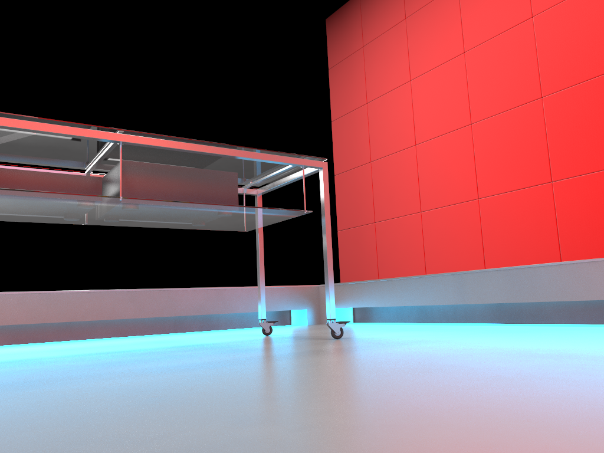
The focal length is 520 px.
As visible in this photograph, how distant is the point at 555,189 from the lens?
115 inches

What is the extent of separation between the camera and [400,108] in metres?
3.99

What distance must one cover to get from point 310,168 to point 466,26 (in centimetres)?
209

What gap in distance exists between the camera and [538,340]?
5.02 ft

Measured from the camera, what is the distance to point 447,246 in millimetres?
3550

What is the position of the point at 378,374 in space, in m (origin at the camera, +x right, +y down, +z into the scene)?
(0.14, 0.27, 0.96)

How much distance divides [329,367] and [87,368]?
632mm

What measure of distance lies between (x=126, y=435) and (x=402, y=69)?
382cm

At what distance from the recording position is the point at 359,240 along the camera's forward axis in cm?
433

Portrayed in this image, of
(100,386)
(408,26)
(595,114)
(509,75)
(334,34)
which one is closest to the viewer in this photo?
(100,386)

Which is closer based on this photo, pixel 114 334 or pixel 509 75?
pixel 114 334

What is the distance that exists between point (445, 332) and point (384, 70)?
271 centimetres

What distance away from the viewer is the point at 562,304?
7.37ft

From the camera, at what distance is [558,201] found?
291cm

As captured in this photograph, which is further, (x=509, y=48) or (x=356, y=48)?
(x=356, y=48)

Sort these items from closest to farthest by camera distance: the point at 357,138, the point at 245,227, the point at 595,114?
the point at 245,227 → the point at 595,114 → the point at 357,138

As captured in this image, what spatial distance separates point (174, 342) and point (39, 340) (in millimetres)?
922

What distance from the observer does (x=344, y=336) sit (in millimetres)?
2079

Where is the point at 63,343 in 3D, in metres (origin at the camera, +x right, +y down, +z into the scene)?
(-1.14, 0.56, 2.50)

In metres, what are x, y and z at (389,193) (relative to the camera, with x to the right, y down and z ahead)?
(0.68, -0.26, 4.05)

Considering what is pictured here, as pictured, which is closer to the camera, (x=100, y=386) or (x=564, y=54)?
(x=100, y=386)

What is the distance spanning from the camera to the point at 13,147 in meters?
1.72

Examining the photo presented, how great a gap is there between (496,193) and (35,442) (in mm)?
3099
